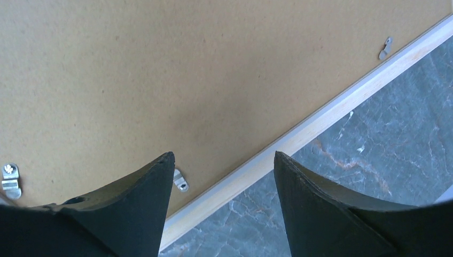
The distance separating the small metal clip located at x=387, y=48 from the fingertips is 20cm.
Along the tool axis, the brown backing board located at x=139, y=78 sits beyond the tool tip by 4cm.
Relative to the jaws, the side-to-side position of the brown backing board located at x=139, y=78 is 6cm left.
